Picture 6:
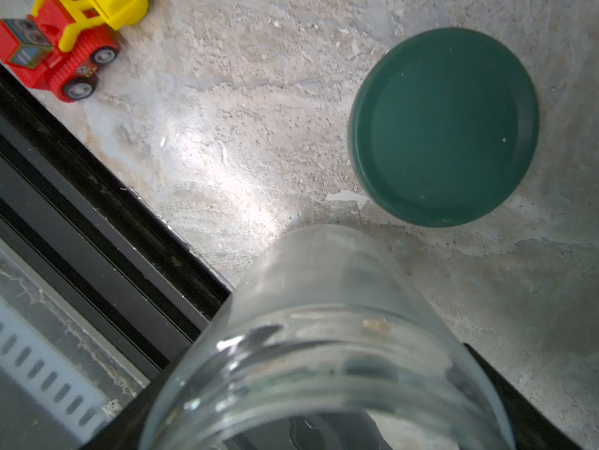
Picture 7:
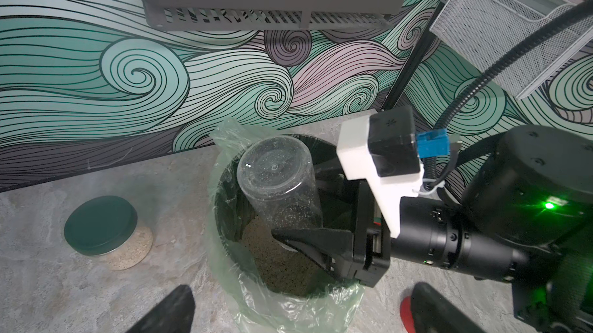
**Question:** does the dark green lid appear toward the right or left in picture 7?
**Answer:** Left

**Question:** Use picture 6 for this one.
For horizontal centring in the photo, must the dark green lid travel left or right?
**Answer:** Left

